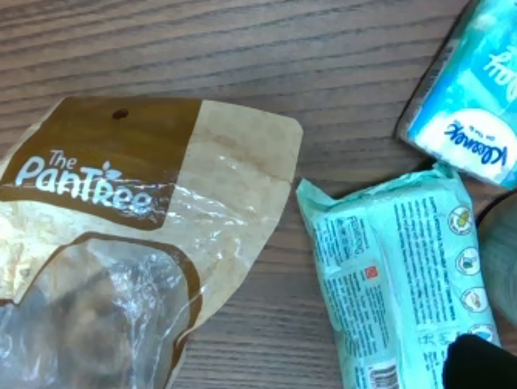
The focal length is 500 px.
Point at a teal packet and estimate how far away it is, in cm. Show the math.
Location: (390, 233)
Edge pixels: (326, 304), (479, 266)
Apparent size = √((479 − 326)² + (304 − 266)²) = 158 px
Real size ≈ 6.9 cm
Distance = focal length × real size / apparent size = 500 × 6.9 / 158 = 21.8 cm
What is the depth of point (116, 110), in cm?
22.4
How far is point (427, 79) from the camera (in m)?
0.23
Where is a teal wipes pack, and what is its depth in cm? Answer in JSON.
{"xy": [511, 62], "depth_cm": 20.9}
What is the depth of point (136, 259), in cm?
21.7
